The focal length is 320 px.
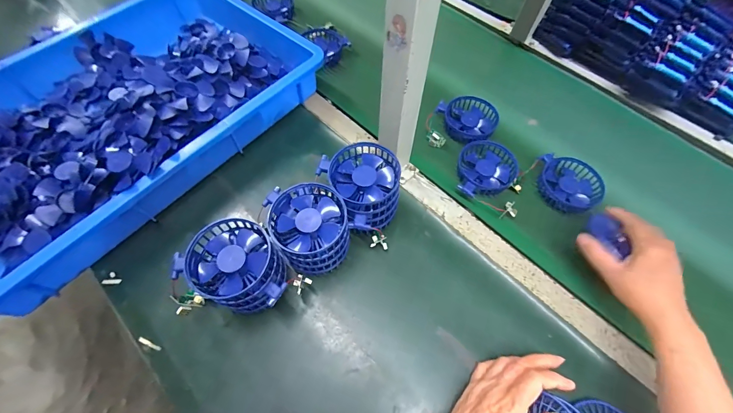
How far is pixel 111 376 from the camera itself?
0.684 metres

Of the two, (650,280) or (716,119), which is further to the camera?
(716,119)

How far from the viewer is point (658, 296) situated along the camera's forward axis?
34.0 centimetres

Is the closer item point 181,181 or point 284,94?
point 181,181

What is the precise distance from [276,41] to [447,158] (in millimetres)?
368

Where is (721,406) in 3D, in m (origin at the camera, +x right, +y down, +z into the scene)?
(0.310, 0.174, 0.283)

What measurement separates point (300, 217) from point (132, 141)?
0.781ft

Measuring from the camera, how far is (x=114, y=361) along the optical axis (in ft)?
2.270

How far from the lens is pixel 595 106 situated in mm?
635

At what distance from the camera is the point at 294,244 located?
36.4cm

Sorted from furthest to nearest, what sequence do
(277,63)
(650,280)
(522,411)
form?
(277,63) → (650,280) → (522,411)

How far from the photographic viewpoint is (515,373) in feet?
1.120

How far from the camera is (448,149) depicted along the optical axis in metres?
0.536

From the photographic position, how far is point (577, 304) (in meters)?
0.420

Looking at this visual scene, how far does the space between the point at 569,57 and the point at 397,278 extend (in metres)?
0.557

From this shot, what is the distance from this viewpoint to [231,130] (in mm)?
463

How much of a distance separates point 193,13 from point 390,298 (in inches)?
25.50

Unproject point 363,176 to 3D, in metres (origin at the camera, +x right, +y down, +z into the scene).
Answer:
(-0.003, -0.038, 0.405)

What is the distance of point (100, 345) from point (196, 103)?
0.594 metres

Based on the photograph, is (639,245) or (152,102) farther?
(152,102)

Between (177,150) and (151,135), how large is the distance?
34 mm

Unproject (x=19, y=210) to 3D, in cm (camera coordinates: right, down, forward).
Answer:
(-45.2, 0.5, 42.3)

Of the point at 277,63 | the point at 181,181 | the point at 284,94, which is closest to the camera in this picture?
the point at 181,181
